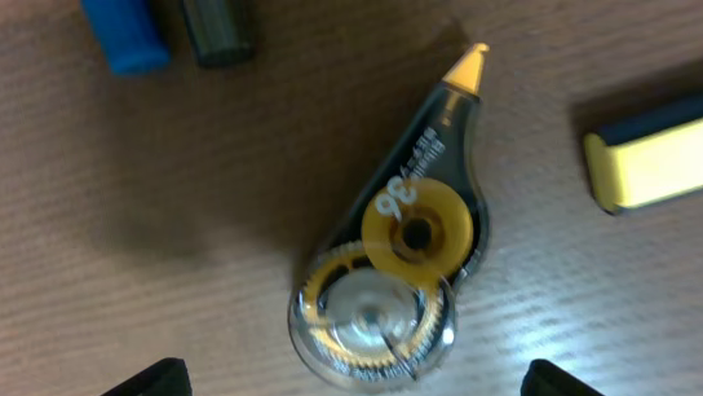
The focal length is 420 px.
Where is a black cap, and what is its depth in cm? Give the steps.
Pixel: (217, 21)
Opposite edges: (189, 35), (250, 26)
Size in the image = sqrt((250 - 189)**2 + (35 - 26)**2) = 62 px
Actual size ~ 1.4 cm
Distance = focal length * actual size / size in the image = 420 * 1.4 / 62 = 9.5 cm
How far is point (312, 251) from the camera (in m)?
0.127
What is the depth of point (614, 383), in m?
0.136
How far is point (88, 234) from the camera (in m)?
0.128
